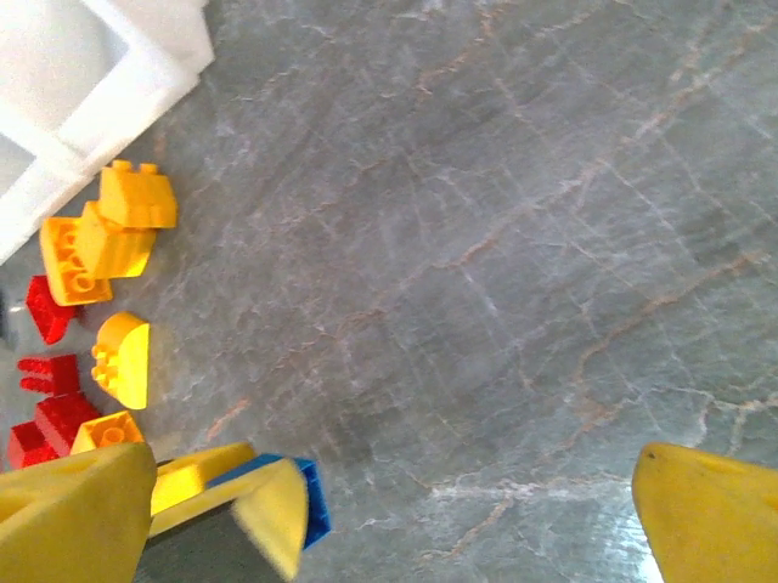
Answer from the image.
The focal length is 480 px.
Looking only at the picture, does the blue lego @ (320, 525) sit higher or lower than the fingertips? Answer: In the picture, the blue lego @ (320, 525) appears lower than the fingertips.
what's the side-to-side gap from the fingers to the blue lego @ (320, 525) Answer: About 3.0 centimetres to the left.
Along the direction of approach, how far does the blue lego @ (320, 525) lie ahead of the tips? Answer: Around 6.0 centimetres forward.
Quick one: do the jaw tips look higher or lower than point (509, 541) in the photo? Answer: In the photo, the jaw tips appear higher than point (509, 541).
